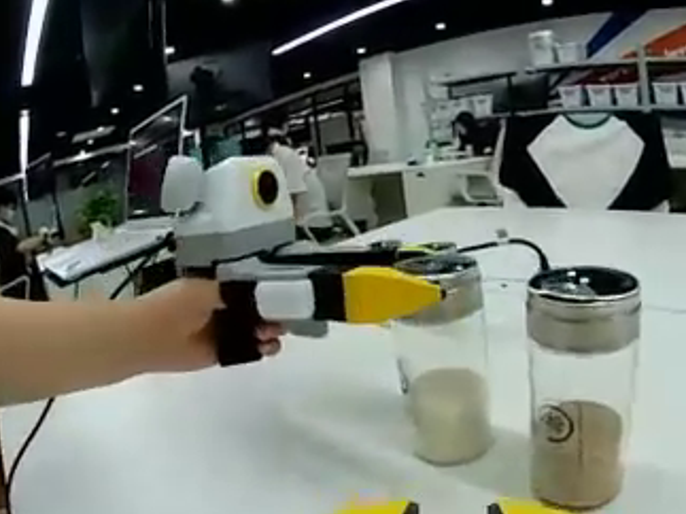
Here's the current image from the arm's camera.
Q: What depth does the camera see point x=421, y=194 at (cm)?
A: Point x=421, y=194 sits about 365.6 centimeters away.
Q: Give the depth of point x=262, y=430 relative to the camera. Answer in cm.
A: The camera is 33.4 centimeters from point x=262, y=430.
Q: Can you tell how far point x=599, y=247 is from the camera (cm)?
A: Point x=599, y=247 sits about 64.8 centimeters away.
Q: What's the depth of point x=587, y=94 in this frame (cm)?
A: It's roughly 437.1 centimeters from the lens.
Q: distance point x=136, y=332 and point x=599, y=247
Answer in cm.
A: The distance is about 67.4 centimeters.
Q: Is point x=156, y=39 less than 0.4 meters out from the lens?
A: Nope
